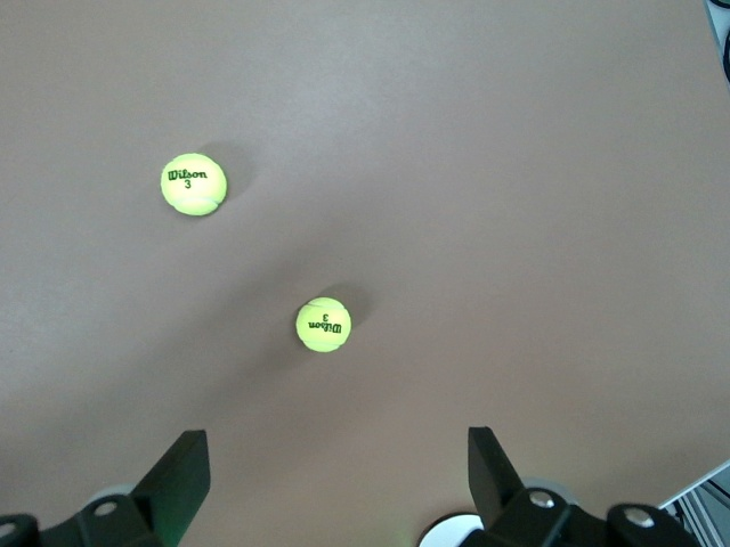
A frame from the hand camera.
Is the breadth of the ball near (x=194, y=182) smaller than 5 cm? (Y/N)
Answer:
N
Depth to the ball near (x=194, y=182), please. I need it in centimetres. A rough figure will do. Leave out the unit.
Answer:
47
